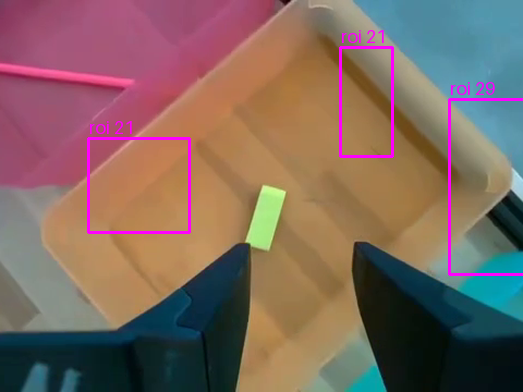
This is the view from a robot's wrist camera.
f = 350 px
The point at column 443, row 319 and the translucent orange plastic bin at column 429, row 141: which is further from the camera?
The translucent orange plastic bin at column 429, row 141, I'd say.
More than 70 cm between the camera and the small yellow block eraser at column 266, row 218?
No.
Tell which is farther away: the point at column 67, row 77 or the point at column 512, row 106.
That would be the point at column 512, row 106.
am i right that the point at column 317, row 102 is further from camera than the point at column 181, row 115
Yes.
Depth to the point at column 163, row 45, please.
Its depth is about 29.9 cm.
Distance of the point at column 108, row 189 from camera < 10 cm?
No.
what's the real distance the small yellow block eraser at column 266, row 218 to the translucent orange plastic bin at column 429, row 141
Looks like 14.5 cm.
